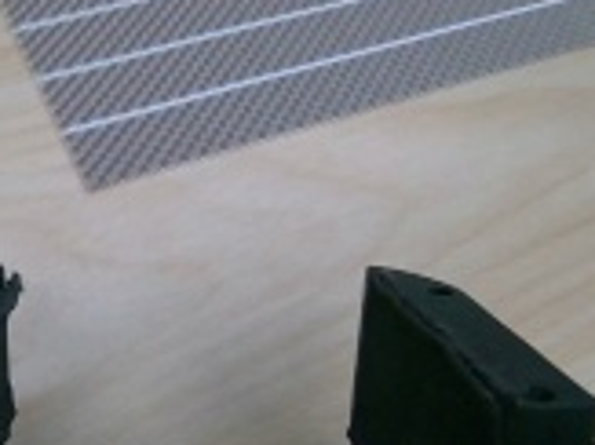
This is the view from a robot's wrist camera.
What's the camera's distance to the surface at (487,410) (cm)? Around 7.5 centimeters.
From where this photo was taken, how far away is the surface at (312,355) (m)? About 0.124 meters from the camera.
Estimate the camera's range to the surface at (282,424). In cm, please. Somewhere near 11.7 centimeters.
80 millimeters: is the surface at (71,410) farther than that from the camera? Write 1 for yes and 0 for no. 1
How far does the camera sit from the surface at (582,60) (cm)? Estimated at 17.3 centimeters.
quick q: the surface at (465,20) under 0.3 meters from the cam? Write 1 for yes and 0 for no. 1
